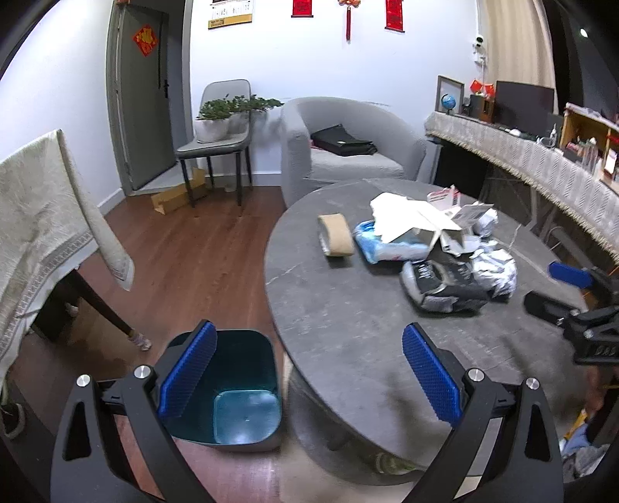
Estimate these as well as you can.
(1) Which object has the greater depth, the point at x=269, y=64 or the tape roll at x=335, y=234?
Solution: the point at x=269, y=64
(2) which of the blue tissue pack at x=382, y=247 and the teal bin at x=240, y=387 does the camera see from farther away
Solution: the teal bin
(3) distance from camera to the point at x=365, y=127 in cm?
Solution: approximately 127.2 centimetres
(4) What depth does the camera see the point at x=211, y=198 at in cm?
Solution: approximately 158.4 centimetres
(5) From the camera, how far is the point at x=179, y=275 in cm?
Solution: approximately 94.5 centimetres
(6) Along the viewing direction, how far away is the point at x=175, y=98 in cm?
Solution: approximately 204.8 centimetres
